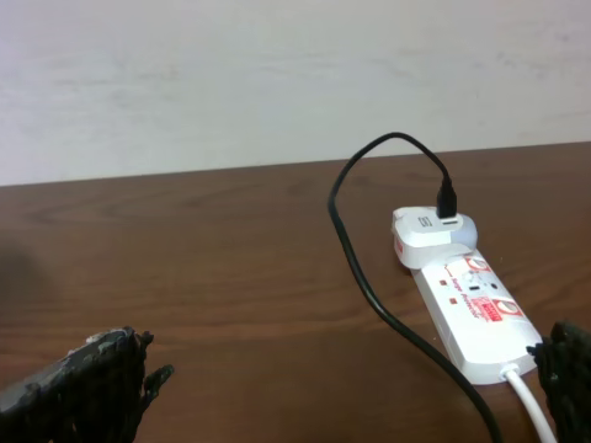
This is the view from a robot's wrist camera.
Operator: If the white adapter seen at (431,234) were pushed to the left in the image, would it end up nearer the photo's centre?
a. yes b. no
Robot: a
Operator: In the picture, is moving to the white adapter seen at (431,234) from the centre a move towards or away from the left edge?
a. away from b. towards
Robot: a
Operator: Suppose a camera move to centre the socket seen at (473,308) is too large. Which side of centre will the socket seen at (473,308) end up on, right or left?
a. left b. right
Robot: a
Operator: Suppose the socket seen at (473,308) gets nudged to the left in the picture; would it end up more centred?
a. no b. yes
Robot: b
